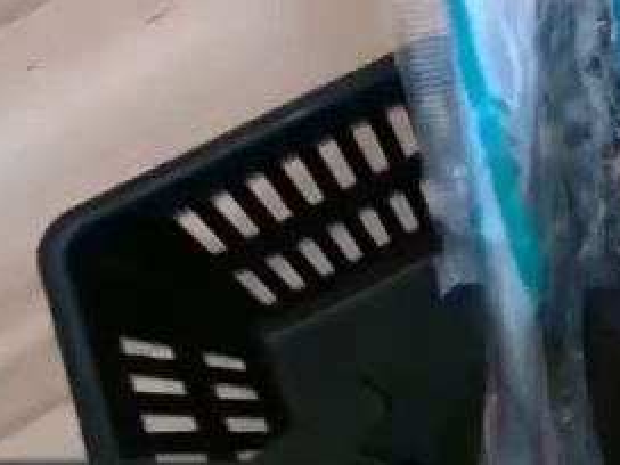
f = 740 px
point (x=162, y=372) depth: 14.0 cm.
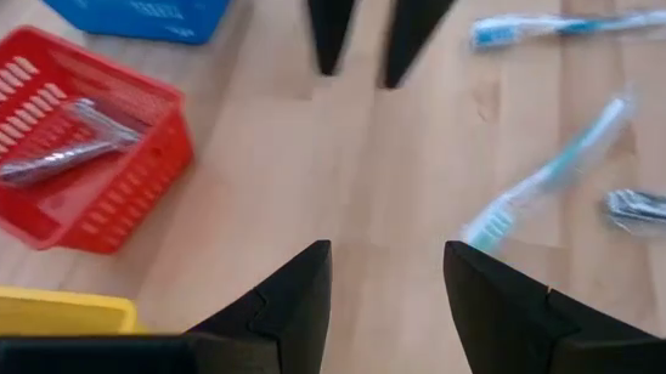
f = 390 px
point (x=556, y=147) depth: 26.4 cm.
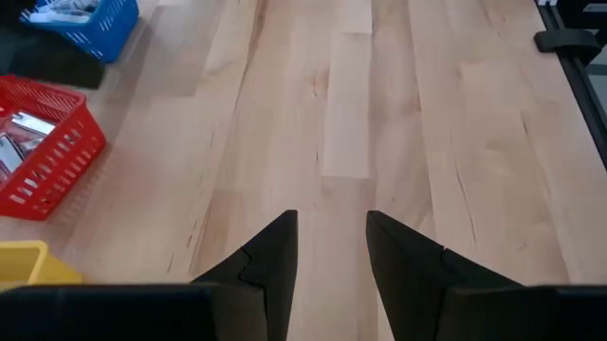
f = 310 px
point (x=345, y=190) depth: 26.3 cm.
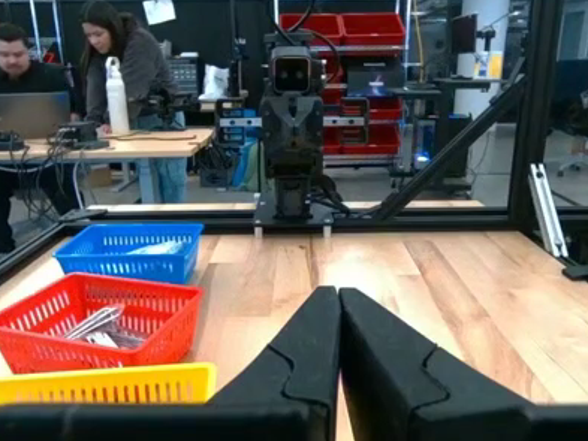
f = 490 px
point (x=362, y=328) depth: 8.3 cm.
